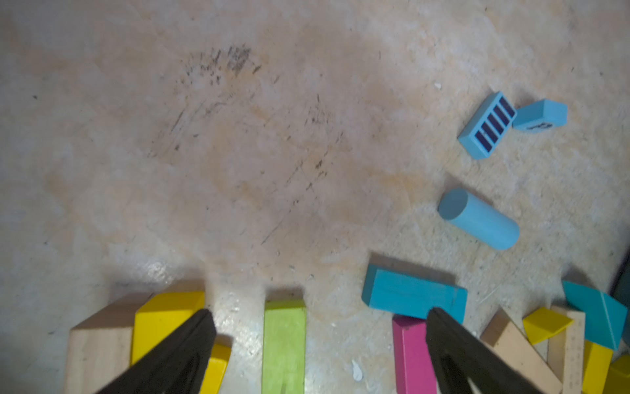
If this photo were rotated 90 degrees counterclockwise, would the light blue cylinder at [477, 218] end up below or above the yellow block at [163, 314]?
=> above
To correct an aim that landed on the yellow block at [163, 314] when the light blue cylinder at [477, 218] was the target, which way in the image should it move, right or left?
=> right
